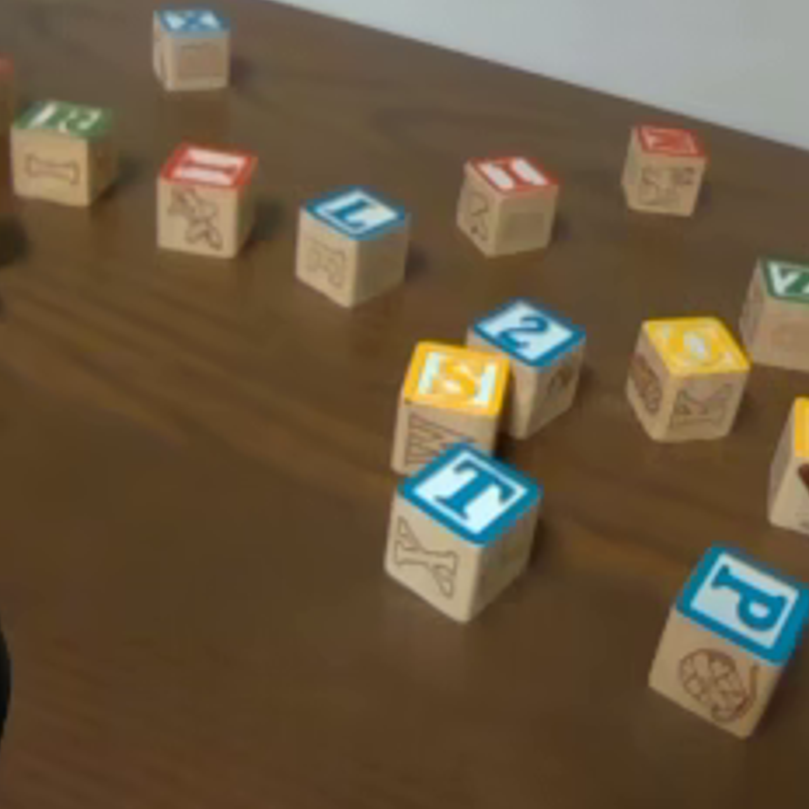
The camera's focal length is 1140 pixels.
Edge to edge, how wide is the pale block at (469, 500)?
4.0cm
